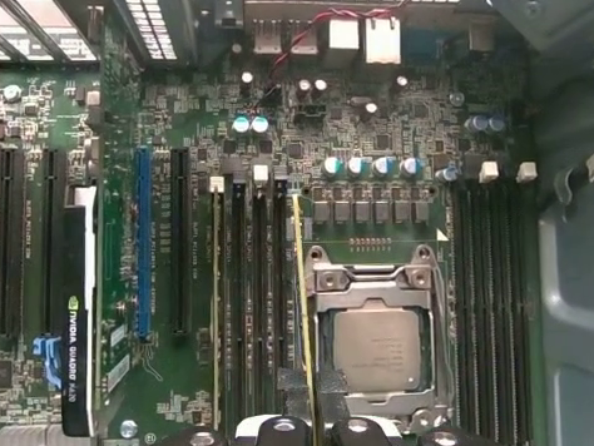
Operator: Please determine how far apart point (429, 303) and the CPU socket at (376, 347) are.
Robot: 0.034 m.
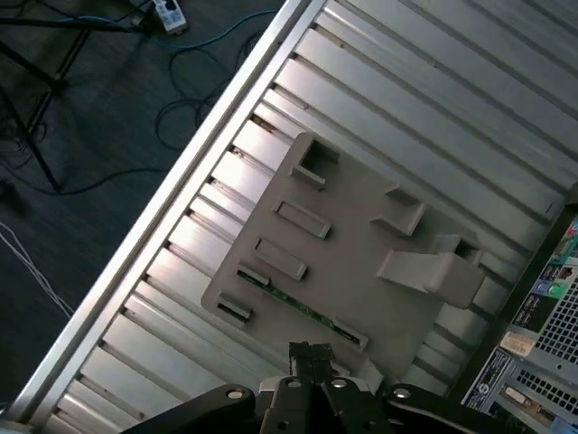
Operator: Please determine how far apart point (564, 404) and the grey fixture plate at (353, 245) are.
Robot: 0.214 m.
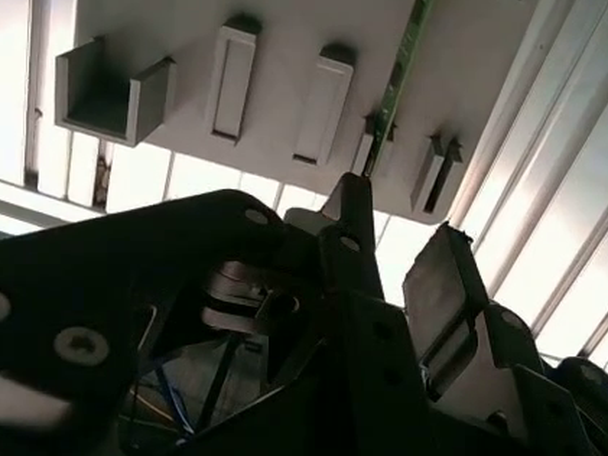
Operator: Please determine how far apart the slatted aluminium table at (578, 150) and point (491, 230) are.
Robot: 0.064 m.
